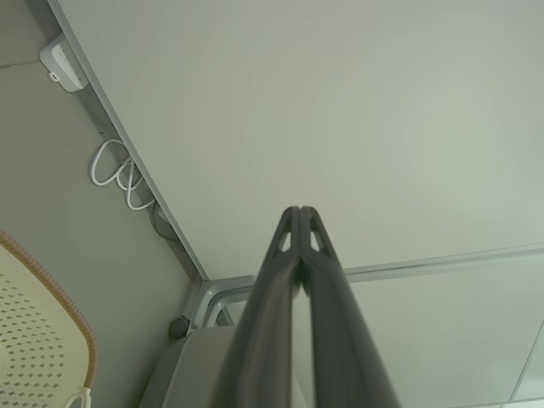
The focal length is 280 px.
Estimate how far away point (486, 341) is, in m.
1.101
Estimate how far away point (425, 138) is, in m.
0.644
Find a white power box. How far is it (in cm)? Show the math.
Position in the image: (56, 55)
Edges: (48, 73), (76, 58)
Size in pixels = √((76 - 48)² + (73 - 58)²) = 32 px
Actual size ≈ 6.2 cm
Depth = focal length × actual size / size in pixels = 280 × 6.2 / 32 = 54.2 cm
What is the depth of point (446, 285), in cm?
92.3
